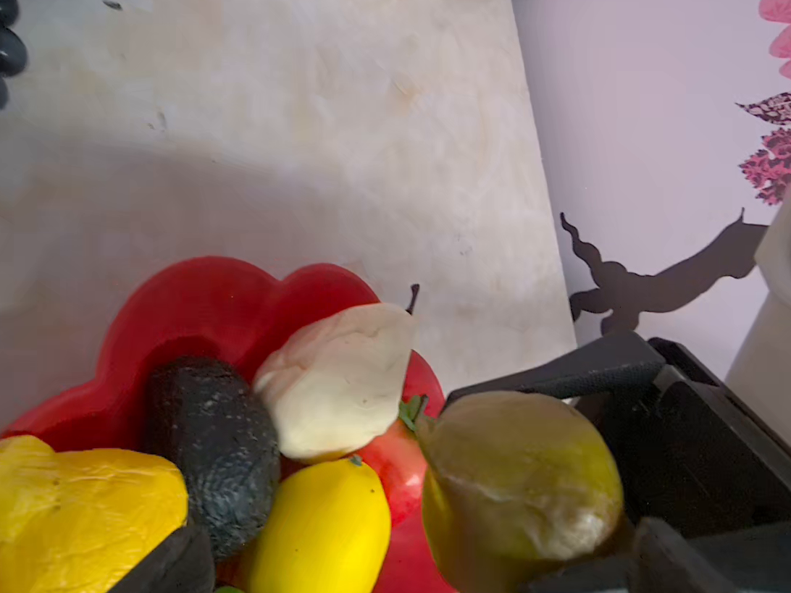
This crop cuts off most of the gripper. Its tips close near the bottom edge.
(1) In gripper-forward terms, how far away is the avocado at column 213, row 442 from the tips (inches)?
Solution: 3.2 inches
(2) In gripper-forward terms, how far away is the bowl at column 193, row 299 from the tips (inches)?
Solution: 4.7 inches
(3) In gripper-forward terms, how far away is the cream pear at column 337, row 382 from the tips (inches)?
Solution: 4.8 inches
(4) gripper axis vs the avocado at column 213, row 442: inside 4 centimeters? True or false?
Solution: False
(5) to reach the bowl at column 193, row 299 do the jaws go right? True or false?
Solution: False
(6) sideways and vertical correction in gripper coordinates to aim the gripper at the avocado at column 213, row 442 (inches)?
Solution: Left: 3.1 inches, down: 2.1 inches
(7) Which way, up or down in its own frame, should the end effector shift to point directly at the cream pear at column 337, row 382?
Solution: Down
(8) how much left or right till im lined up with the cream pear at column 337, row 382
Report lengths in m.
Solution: Left: 0.036 meters
